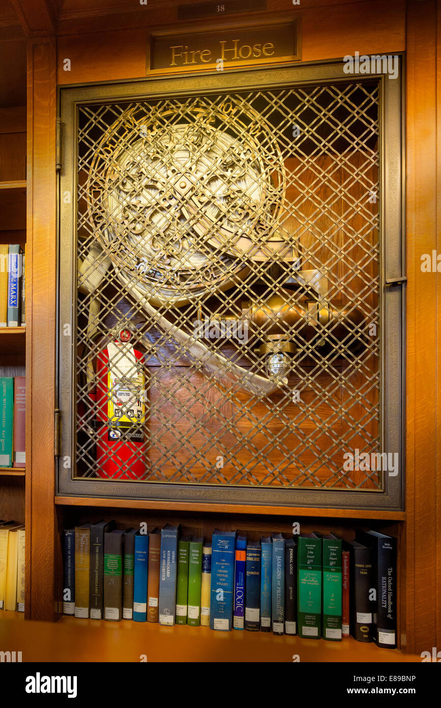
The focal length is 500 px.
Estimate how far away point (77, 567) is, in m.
1.228
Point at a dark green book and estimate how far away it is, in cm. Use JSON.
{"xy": [310, 586], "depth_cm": 115.2}
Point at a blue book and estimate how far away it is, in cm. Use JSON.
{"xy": [222, 580], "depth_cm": 117.8}
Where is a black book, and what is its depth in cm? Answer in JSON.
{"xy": [384, 584], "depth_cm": 112.4}
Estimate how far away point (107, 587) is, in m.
1.223
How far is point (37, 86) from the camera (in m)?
1.215
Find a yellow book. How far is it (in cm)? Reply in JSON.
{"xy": [206, 584], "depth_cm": 119.9}
